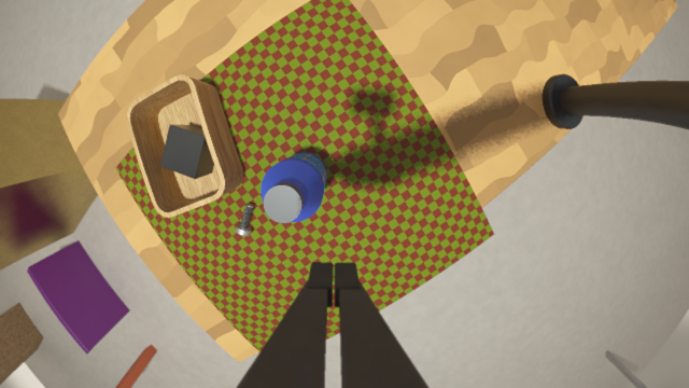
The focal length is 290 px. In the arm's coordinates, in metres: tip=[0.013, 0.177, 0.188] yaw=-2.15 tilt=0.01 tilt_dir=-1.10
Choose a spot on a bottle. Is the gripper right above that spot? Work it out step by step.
Bottle: at (287, 195)
Where the gripper would land: (334, 183)
Gap right in the picture ≈ -0.035 m
Gap up in the picture ≈ 0.019 m, ignoring height (the point only appears below the landing spot because of the viewpoint)
Picture right, in the arm's axes = (cos(yaw), sin(yaw)) = (cos(-2.15), sin(-2.15)) = (-0.547, -0.837)
Picture up, in the arm's axes = (-sin(yaw), cos(yaw)) = (0.837, -0.547)
Move = gap right · picture right + gap up · picture up = -0.035 · (-0.547, -0.837) + 0.019 · (0.837, -0.547) = (0.035, 0.019) m
Goal = tip + move = (0.013, 0.177) + (0.035, 0.019) = (0.048, 0.196) m
Distance to move = √(0.035² + 0.019²) = 0.040 m
Lined up (within 0.02 m)? 0.040 ≥ 0.02, so no
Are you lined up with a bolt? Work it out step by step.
Bolt: at (245, 221)
Where the gripper would land: (334, 183)
Gap right in the picture ≈ -0.118 m
Gap up in the picture ≈ -0.050 m
Picture right, in the arm's axes = (cos(yaw), sin(yaw)) = (cos(-2.15), sin(-2.15)) = (-0.547, -0.837)
Picture up, in the arm's axes = (-sin(yaw), cos(yaw)) = (0.837, -0.547)
Move = gap right · picture right + gap up · picture up = -0.118 · (-0.547, -0.837) + (-0.050) · (0.837, -0.547) = (0.023, 0.126) m
Goal = tip + move = (0.013, 0.177) + (0.023, 0.126) = (0.036, 0.303) m
Distance to move = √(0.023² + 0.126²) = 0.128 m
Lined up (within 0.02 m)? 0.128 ≥ 0.02, so no
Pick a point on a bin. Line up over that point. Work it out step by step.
Bin: at (152, 137)
Where the gripper would land: (334, 183)
Gap right in the picture ≈ -0.251 m
Gap up in the picture ≈ 0.068 m
Picture right, in the arm's axes = (cos(yaw), sin(yaw)) = (cos(-2.15), sin(-2.15)) = (-0.547, -0.837)
Picture up, in the arm's axes = (-sin(yaw), cos(yaw)) = (0.837, -0.547)
Move = gap right · picture right + gap up · picture up = -0.251 · (-0.547, -0.837) + 0.068 · (0.837, -0.547) = (0.194, 0.173) m
Goal = tip + move = (0.013, 0.177) + (0.194, 0.173) = (0.207, 0.350) m
Distance to move = √(0.194² + 0.173²) = 0.260 m
Lined up before moving (within 0.02 m)? 0.260 ≥ 0.02, so no
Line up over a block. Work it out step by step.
Block: at (187, 152)
Where the gripper would land: (334, 183)
Gap right in the picture ≈ -0.177 m
Gap up in the picture ≈ 0.046 m
Picture right, in the arm's axes = (cos(yaw), sin(yaw)) = (cos(-2.15), sin(-2.15)) = (-0.547, -0.837)
Picture up, in the arm's axes = (-sin(yaw), cos(yaw)) = (0.837, -0.547)
Move = gap right · picture right + gap up · picture up = -0.177 · (-0.547, -0.837) + 0.046 · (0.837, -0.547) = (0.135, 0.123) m
Goal = tip + move = (0.013, 0.177) + (0.135, 0.123) = (0.148, 0.300) m
Distance to move = √(0.135² + 0.123²) = 0.183 m
Lined up before moving (within 0.02 m)? 0.183 ≥ 0.02, so no
